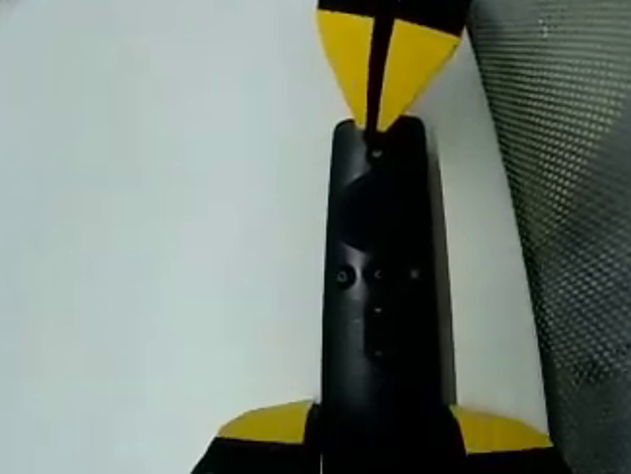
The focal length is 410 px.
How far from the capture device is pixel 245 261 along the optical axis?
15.9cm

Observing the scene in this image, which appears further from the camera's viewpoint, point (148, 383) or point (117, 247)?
point (117, 247)

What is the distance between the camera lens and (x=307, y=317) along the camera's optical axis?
0.481ft

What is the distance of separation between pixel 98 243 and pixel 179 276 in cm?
5.1

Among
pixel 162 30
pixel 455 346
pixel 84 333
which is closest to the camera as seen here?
pixel 455 346

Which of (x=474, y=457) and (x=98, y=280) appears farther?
(x=98, y=280)

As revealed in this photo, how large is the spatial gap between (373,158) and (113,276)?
0.402ft

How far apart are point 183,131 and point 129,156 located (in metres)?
0.03

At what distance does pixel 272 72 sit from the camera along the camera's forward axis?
19.9 centimetres

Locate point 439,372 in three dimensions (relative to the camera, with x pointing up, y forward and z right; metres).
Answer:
(-0.044, 0.122, 0.038)

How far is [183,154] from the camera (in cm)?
18.6

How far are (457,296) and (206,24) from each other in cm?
21.5

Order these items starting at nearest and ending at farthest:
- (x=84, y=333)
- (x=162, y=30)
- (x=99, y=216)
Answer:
(x=84, y=333), (x=99, y=216), (x=162, y=30)

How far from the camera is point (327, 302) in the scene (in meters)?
0.14

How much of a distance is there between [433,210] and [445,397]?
0.07 meters

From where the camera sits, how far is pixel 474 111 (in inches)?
6.68

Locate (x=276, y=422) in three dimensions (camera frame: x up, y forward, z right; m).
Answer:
(-0.048, 0.099, -0.012)

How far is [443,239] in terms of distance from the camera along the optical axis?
148 mm

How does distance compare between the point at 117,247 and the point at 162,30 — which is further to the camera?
the point at 162,30

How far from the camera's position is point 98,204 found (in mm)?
184

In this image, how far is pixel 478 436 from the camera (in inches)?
3.41

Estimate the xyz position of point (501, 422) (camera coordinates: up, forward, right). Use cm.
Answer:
(-4.9, 9.1, 4.6)

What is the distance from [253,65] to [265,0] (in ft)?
0.21
